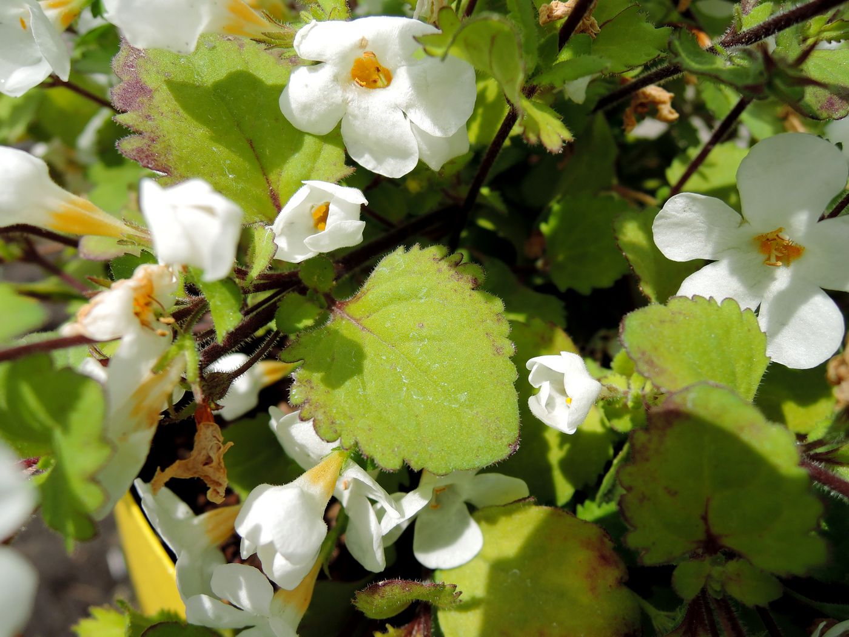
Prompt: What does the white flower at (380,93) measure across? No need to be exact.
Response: The real-world width of the white flower at (380,93) is close to 17 mm.

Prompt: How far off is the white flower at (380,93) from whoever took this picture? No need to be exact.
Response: The white flower at (380,93) is at a depth of 82 mm.

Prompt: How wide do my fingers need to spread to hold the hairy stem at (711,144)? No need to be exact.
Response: To fit around the hairy stem at (711,144), the fingers should spread 1 mm.

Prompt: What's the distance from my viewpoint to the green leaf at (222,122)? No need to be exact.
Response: By my estimate, the green leaf at (222,122) is 87 mm from the camera.

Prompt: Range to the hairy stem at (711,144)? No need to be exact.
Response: In camera coordinates, the hairy stem at (711,144) has a depth of 103 mm.

